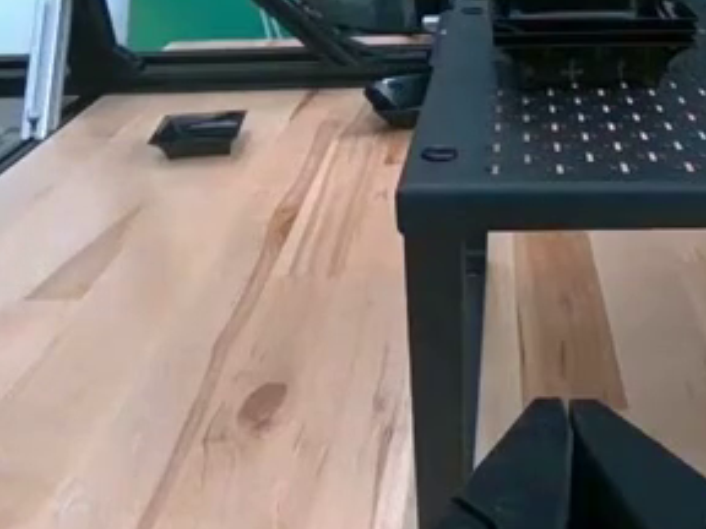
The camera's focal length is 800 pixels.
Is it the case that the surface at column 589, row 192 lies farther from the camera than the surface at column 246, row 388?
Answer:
No
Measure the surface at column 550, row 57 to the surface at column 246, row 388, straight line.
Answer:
19.1 cm
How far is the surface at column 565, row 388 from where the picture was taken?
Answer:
Maybe 32.5 cm.
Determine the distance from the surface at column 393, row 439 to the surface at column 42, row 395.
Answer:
Just about 15.6 cm.
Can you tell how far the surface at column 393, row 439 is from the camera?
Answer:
The depth is 31.2 cm.
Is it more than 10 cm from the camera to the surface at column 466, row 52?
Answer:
Yes
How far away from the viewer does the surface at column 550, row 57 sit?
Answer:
Maybe 24.8 cm.
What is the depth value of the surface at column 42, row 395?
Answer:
It's about 36.5 cm away.
